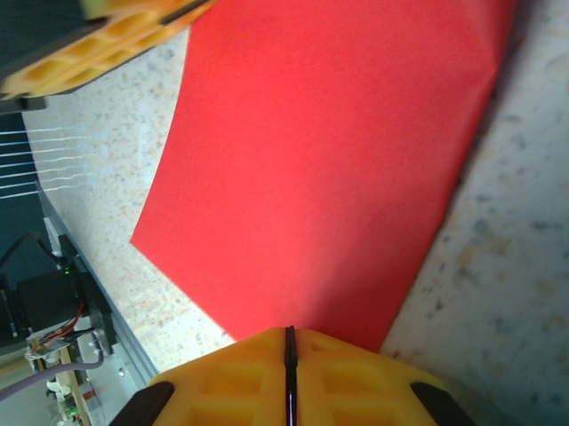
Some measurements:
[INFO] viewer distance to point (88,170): 28 cm.
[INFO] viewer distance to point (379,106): 7 cm.
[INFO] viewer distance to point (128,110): 17 cm.
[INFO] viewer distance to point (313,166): 8 cm.
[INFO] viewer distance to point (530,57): 5 cm.
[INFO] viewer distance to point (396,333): 8 cm.
